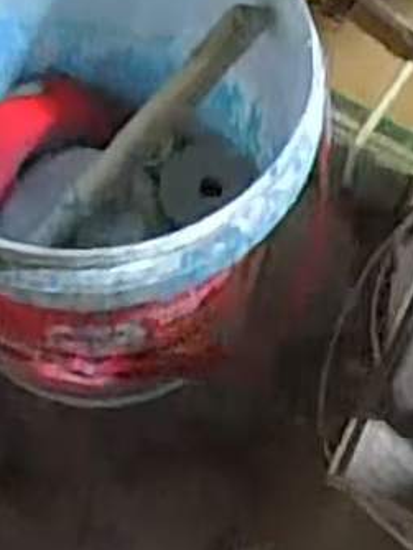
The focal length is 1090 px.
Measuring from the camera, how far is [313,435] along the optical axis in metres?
0.982

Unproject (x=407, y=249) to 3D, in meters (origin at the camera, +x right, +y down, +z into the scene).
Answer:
(0.183, -0.024, 0.999)

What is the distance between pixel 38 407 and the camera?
38.50 inches

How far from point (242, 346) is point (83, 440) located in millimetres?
166

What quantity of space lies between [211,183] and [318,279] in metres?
0.153

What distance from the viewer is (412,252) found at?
39.25 inches

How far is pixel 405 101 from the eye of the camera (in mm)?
1049

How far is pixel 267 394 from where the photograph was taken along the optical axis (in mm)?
993

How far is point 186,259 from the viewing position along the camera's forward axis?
2.248ft

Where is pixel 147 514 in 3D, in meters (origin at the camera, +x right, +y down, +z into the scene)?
(-0.052, 0.206, 0.959)

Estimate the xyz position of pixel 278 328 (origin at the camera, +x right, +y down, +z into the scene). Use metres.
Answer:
(0.066, 0.048, 1.008)

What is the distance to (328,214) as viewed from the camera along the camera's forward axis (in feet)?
3.408

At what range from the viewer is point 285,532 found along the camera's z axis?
0.956m

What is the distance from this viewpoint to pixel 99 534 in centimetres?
95.1
